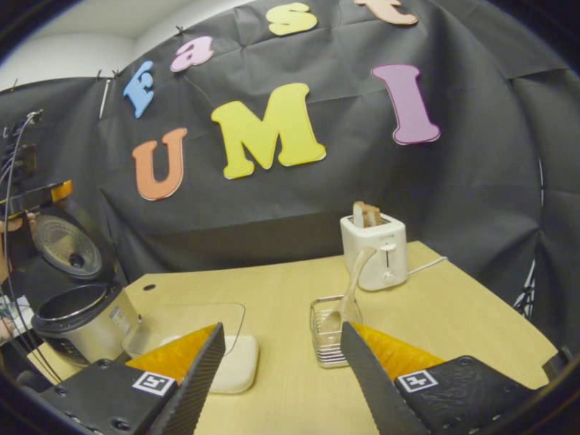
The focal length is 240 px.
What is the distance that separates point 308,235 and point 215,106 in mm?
612

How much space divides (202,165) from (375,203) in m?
0.600

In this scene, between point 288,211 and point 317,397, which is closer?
point 317,397

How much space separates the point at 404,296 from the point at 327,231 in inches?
14.08

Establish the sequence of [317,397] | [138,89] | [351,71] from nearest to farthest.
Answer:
[317,397], [351,71], [138,89]

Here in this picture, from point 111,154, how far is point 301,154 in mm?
867

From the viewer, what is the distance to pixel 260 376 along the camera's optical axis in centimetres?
29.1

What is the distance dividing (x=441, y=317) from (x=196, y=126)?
3.133 feet

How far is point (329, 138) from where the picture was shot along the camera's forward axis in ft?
2.276

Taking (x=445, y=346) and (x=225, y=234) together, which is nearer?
(x=445, y=346)

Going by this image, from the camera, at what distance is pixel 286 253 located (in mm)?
799

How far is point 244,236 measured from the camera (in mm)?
813

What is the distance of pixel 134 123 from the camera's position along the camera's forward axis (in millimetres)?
809

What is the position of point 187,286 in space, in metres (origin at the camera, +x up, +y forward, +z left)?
(-0.253, 0.705, 0.337)

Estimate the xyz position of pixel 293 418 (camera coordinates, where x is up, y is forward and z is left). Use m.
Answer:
(-0.284, 0.194, -0.010)

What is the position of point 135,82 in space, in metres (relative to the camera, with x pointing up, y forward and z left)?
(0.741, 0.753, 0.684)

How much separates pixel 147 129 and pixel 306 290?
3.033 feet

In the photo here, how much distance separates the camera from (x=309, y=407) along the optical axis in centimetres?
21.3

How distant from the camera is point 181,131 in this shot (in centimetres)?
78.1

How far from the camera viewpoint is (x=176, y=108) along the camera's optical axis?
0.760 metres

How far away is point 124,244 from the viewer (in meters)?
0.926

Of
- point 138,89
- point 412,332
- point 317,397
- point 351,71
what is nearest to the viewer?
point 317,397
